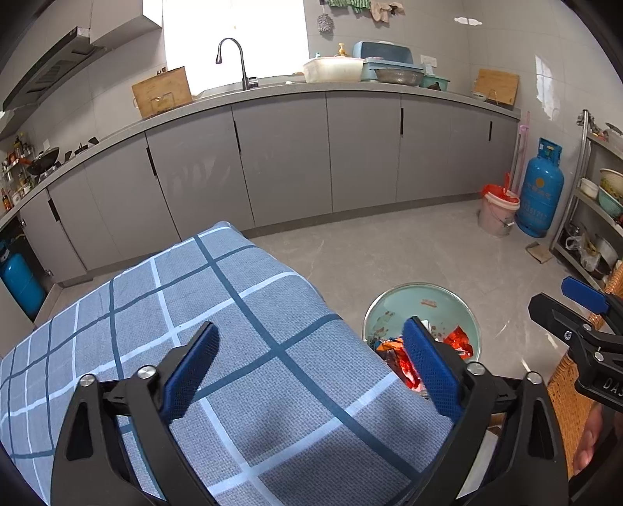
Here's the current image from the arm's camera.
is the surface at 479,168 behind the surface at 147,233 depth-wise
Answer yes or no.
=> yes
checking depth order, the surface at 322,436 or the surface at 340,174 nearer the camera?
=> the surface at 322,436
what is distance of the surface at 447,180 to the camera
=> 1347 millimeters
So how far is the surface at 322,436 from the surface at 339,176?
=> 1185 millimeters
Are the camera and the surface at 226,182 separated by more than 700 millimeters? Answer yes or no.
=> yes
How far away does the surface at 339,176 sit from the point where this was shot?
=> 1201 millimeters
